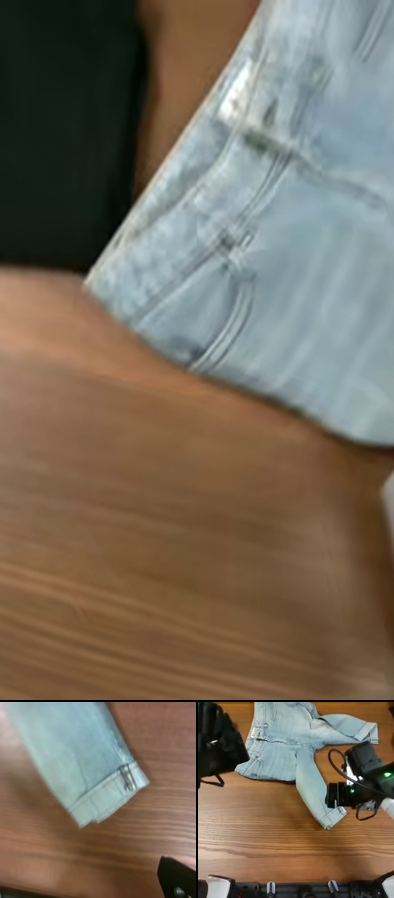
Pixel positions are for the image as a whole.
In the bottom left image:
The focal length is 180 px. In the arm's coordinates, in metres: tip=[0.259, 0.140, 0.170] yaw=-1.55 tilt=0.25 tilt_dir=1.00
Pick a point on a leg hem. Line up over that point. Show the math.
Leg hem: at (104, 803)
Where the gripper would land: (106, 788)
Gap right in the image ≈ -0.003 m
Gap up in the image ≈ -0.023 m
Image right, in the arm's axes = (cos(yaw), sin(yaw)) = (cos(-1.55), sin(-1.55)) = (0.021, -1.000)
Image up, in the arm's axes = (-sin(yaw), cos(yaw)) = (1.000, 0.021)
Move = gap right × image right + gap up × image up = -0.003 × (0.021, -1.000) + (-0.023) × (1.000, 0.021) = (-0.023, 0.003) m
New position = tip + move = (0.259, 0.140) + (-0.023, 0.003) = (0.236, 0.143) m
Distance to move = √((-0.023)² + 0.003²) = 0.023 m
Lined up to begin with (within 0.02 m)? 0.023 ≥ 0.02, so no
